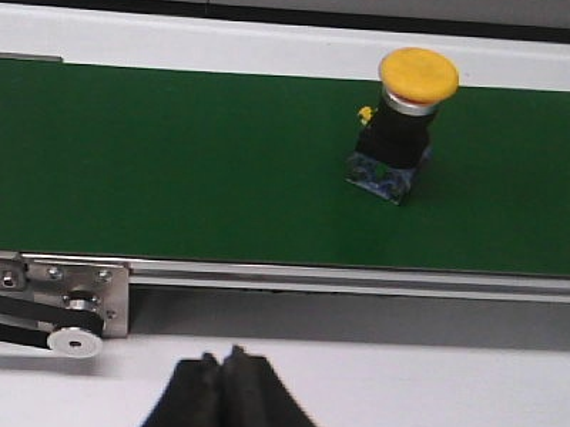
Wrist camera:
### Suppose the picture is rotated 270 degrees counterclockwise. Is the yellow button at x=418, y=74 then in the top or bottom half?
bottom

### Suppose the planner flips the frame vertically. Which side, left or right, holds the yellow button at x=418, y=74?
right

